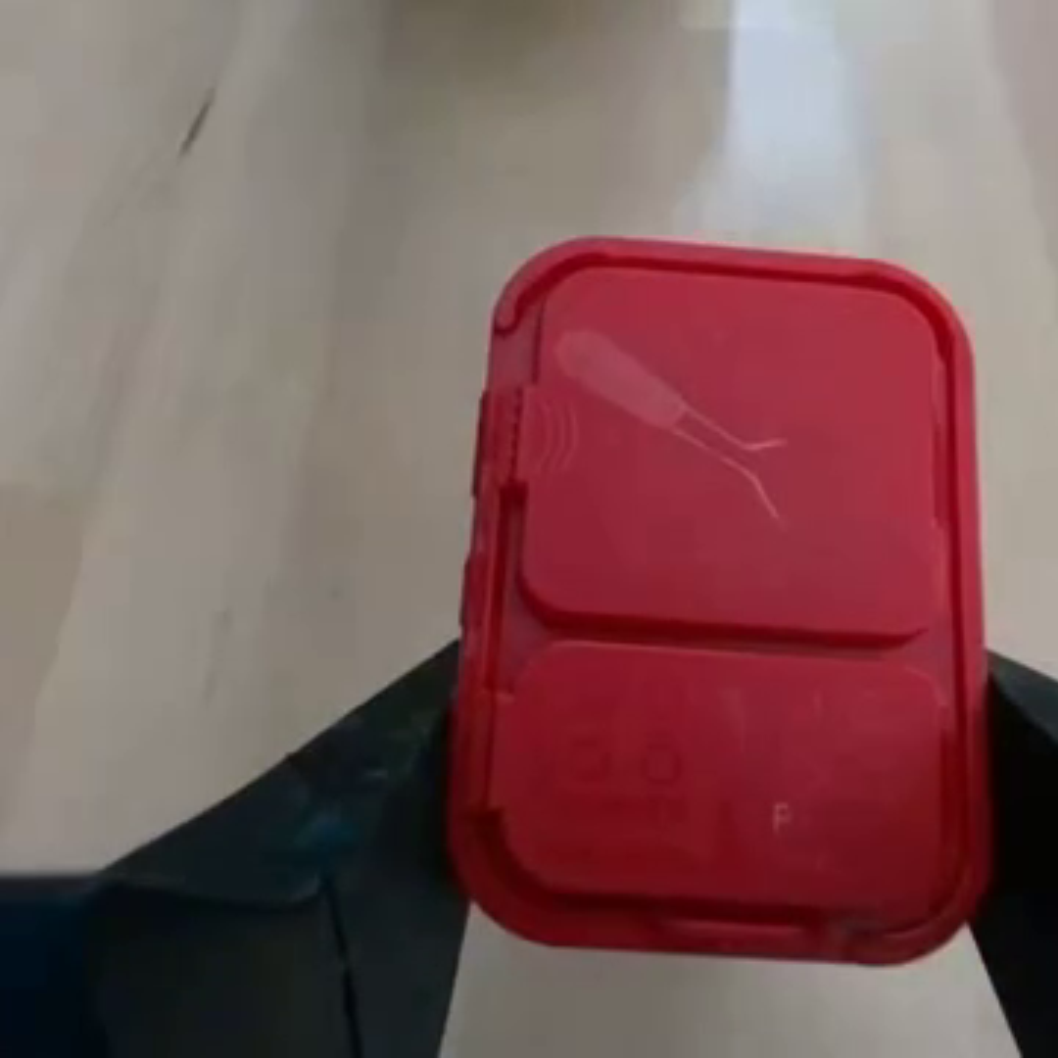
the red-lidded spice box at 724,601 span across (centimetres) = 4.6
